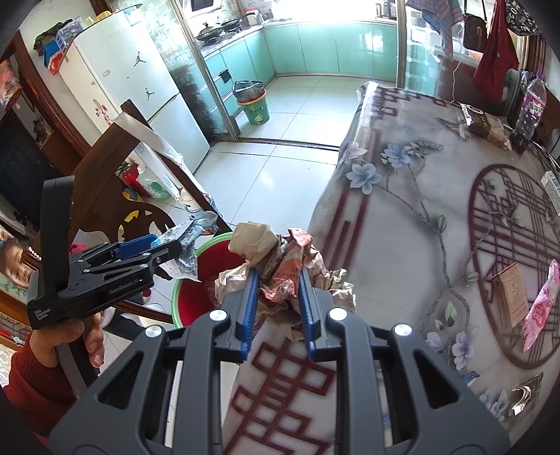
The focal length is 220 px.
the table at <402, 217> or the crumpled paper wad at <280, 269> farther away: table
the spot at pixel <324, 339> or the spot at pixel <123, 72> farther away: spot at pixel <123, 72>
the spot at pixel <399, 214> or the spot at pixel <240, 91> farther away: spot at pixel <240, 91>
the spot at pixel <131, 163> or the spot at pixel <201, 228> farther away: spot at pixel <131, 163>
